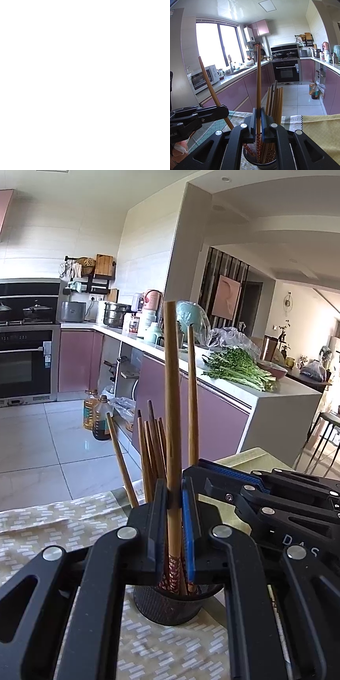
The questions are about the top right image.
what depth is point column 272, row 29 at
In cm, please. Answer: about 225.8 cm
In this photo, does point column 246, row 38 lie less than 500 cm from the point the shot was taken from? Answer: yes
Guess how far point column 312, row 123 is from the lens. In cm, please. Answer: about 21.4 cm
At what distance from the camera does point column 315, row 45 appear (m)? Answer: about 1.674 m
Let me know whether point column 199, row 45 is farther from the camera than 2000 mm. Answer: no
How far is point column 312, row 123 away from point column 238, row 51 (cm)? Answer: about 240.3 cm
